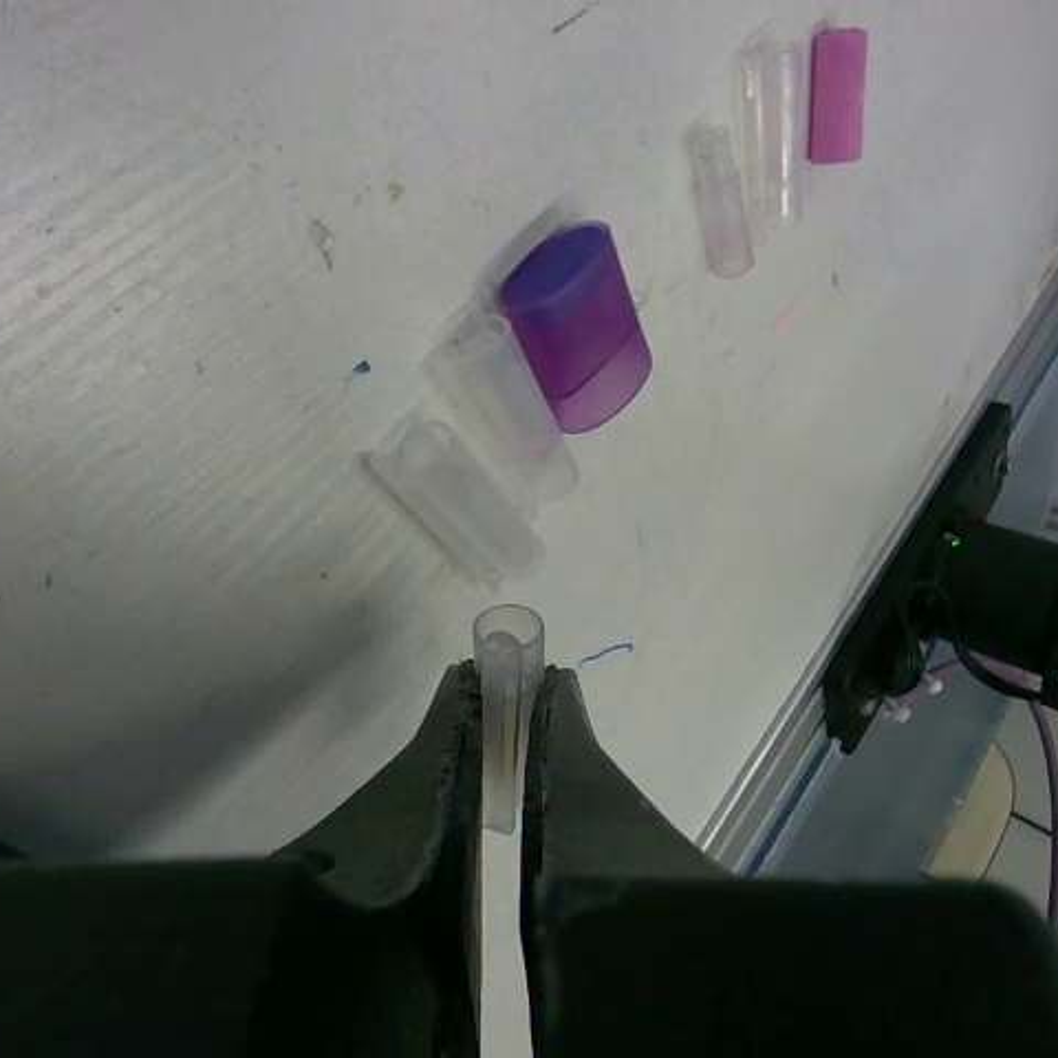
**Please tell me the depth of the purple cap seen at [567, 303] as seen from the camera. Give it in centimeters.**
15.2 cm

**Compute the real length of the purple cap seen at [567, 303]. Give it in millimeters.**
35 mm

